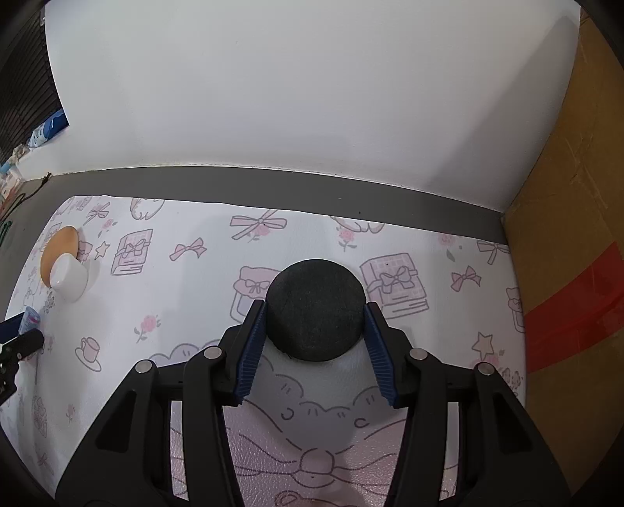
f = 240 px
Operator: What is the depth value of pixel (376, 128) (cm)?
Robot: 15.5 centimeters
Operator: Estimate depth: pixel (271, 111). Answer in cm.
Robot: 15.8 centimeters
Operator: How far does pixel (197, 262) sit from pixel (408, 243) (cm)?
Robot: 14.2 centimeters
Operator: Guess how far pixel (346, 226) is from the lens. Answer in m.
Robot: 0.163 meters
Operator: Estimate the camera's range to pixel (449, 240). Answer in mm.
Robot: 159 millimeters
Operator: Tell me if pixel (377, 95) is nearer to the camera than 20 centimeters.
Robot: Yes
